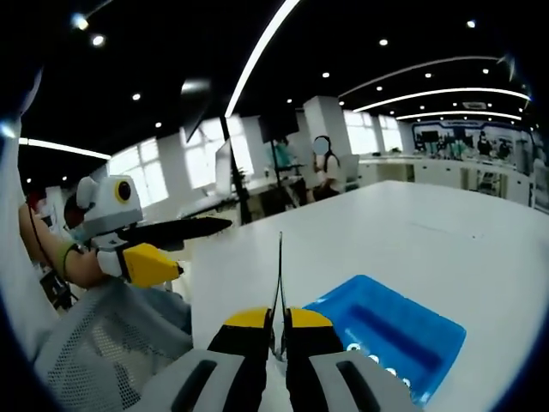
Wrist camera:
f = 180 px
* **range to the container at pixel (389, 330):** 0.5 ft
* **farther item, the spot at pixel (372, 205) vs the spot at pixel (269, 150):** The spot at pixel (269, 150)
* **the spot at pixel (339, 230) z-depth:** 1.6 ft
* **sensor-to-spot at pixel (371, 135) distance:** 15.5 ft
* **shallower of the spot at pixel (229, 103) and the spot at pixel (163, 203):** The spot at pixel (229, 103)
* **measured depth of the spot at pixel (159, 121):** 9.4 ft
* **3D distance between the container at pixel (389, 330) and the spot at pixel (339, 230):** 1.1 ft
